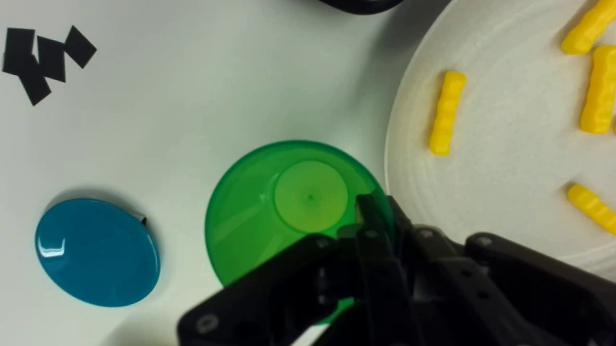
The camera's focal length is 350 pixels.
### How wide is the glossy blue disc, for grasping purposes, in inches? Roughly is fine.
4

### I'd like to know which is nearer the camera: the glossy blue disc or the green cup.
green cup

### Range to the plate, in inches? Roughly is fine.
10

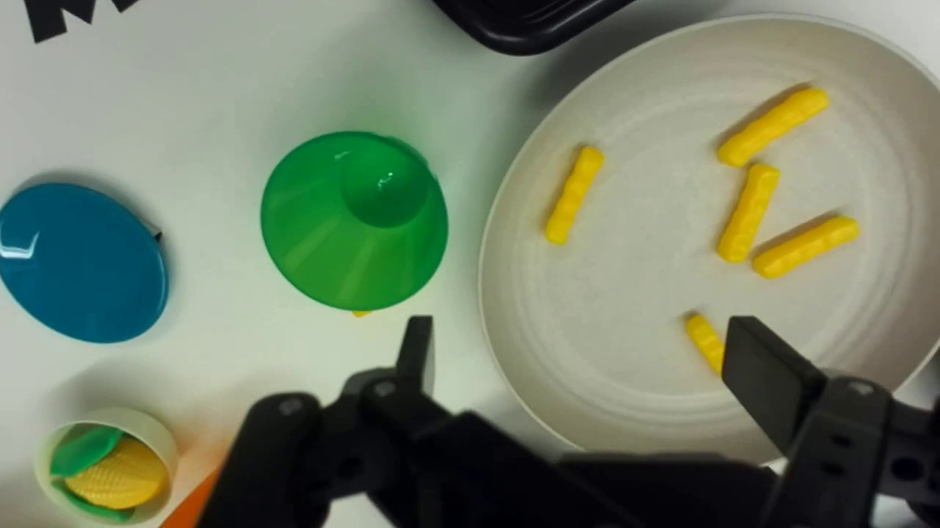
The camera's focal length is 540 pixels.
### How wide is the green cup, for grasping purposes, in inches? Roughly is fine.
4

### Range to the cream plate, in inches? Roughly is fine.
12

